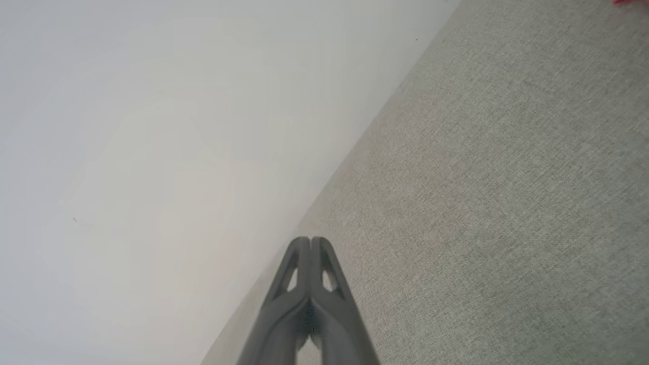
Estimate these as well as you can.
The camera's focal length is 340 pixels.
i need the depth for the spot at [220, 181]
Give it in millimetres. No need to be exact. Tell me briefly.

About 596 mm.

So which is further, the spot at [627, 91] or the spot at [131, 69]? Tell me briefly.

the spot at [131, 69]

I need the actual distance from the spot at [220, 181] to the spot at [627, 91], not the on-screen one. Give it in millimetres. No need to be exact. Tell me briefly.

I get 544 mm.

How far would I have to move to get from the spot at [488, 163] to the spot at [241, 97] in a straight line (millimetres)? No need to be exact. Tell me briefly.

I'd say 424 mm.

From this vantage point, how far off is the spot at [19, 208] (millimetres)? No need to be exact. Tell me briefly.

The spot at [19, 208] sits about 538 mm away.

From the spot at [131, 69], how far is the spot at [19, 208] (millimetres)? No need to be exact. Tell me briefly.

Roughly 315 mm in a straight line.

